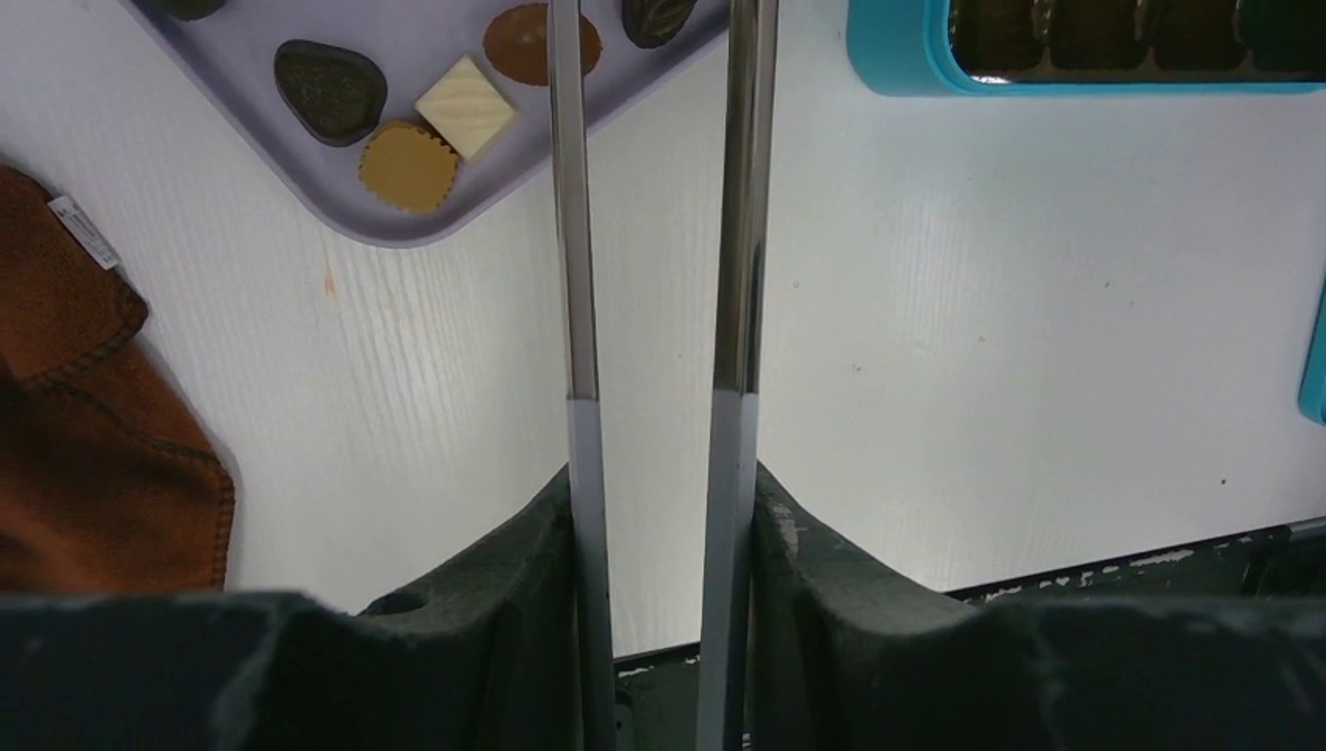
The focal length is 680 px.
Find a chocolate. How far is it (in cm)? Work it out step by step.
Location: (329, 79)
Opposite edges: (315, 137), (337, 47)
Size in pixels = sqrt((337 - 315)^2 + (137 - 47)^2) = 93 px
Actual size: about 2.8 cm
Distance = focal length * actual size / size in pixels = 680 * 2.8 / 93 = 20.5 cm
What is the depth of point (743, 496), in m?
0.107
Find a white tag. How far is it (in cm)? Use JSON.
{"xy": [66, 210], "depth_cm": 21.4}
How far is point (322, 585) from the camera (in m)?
0.288
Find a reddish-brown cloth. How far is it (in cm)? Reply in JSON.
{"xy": [118, 488], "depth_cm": 23.6}
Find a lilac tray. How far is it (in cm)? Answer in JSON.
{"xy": [416, 35], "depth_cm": 22.0}
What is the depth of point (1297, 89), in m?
0.248
